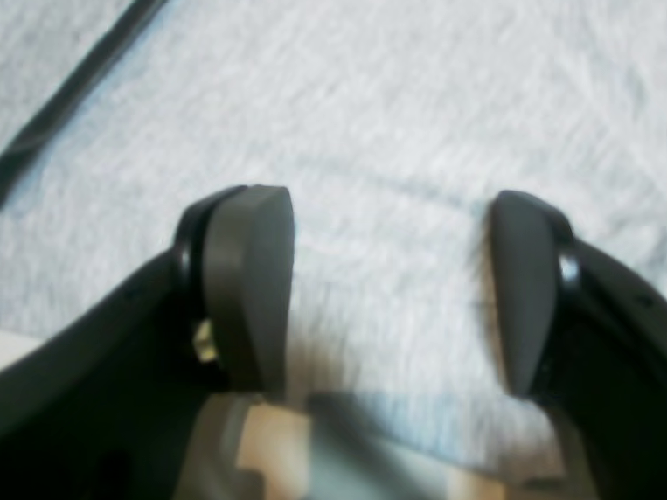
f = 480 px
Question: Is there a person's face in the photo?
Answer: No, there is no face in the photo.

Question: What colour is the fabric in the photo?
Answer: Light grey

Question: Work out how far the spot at <415, 435> is from the camera's viewpoint. Measure in cm.
Answer: approx. 11.5 cm

Question: Can you tell how far the spot at <227, 254> is from the camera (cm)?
Answer: approx. 8.4 cm

Question: What's the distance from my viewpoint to the spot at <439, 104> (cm)?
Answer: approx. 12.1 cm

Question: Between the spot at <166, 145> and the spot at <607, 101>, what's closest to the camera?
Answer: the spot at <607, 101>

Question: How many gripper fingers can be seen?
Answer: There are two gripper fingers.

